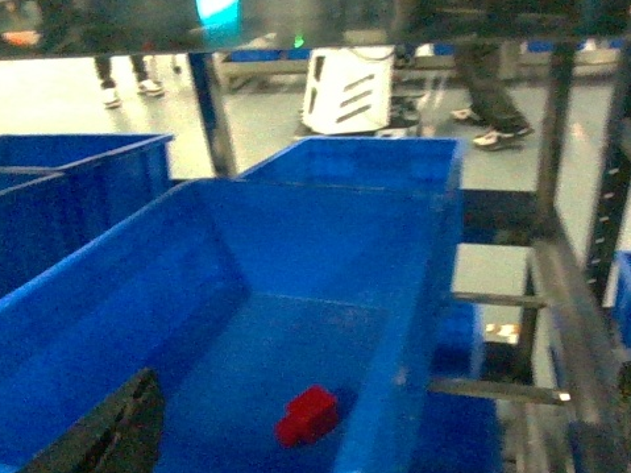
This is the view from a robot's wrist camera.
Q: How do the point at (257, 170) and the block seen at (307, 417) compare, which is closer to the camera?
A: The block seen at (307, 417)
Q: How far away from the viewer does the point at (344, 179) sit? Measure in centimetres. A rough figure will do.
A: 105 cm
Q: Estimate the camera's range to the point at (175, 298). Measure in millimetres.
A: 657 mm
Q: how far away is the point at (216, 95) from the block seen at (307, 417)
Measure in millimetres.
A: 787 mm
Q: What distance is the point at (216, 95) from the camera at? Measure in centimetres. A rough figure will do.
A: 109 cm
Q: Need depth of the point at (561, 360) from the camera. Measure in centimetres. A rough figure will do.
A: 60 cm
